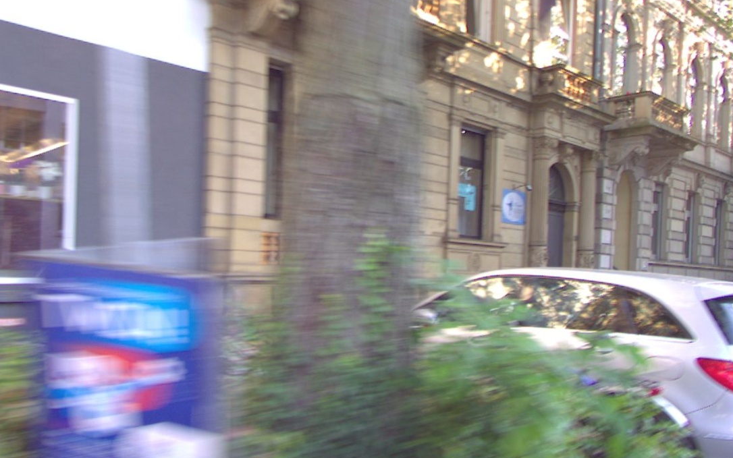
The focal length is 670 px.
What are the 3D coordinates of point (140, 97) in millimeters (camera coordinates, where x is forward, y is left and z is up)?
(2087, 718, 401)

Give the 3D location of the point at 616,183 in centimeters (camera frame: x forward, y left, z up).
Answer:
(1778, -614, 105)

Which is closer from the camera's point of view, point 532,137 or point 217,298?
point 217,298

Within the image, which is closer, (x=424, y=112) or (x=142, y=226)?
(x=142, y=226)

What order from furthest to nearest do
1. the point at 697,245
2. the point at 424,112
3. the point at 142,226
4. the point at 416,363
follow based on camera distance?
the point at 697,245, the point at 416,363, the point at 424,112, the point at 142,226

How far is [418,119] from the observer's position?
2.97 m

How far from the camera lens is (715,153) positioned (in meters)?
23.0

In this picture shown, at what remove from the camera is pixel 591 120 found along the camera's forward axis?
16.5 m

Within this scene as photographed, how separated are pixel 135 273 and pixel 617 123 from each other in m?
17.0

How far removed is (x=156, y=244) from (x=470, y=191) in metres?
12.4

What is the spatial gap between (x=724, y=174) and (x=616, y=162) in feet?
25.8

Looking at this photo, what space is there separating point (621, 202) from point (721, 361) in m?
15.7

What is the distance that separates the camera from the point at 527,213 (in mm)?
15344

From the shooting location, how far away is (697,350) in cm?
474

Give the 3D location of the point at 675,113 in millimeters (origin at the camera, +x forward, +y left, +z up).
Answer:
(18247, -7681, 2736)

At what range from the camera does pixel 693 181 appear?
2189 cm

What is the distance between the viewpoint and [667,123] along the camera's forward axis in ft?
57.9

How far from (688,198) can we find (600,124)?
6335 millimetres

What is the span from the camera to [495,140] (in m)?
14.5

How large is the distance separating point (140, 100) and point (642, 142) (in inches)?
659

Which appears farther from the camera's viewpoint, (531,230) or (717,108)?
(717,108)

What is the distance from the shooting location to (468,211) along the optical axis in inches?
587

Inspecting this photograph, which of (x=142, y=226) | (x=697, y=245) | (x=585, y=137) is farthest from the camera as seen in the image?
(x=697, y=245)
